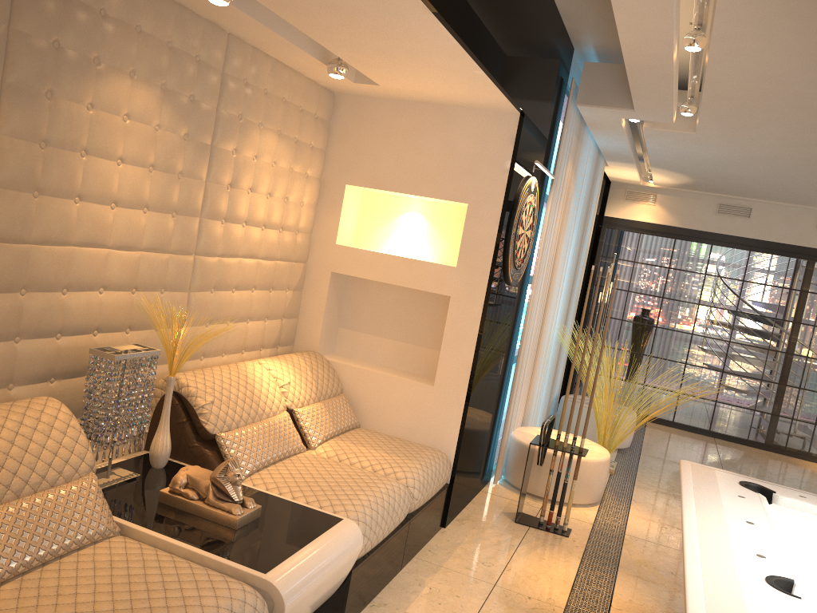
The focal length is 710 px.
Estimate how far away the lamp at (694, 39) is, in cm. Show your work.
Edge pixels: (694, 28), (694, 52)
Actual span ≈ 11.3 cm
Span in the image = 52 - 28 = 24 px
Depth = focal length × actual span / span in the image = 710 × 11.3 / 24 = 334.3 cm
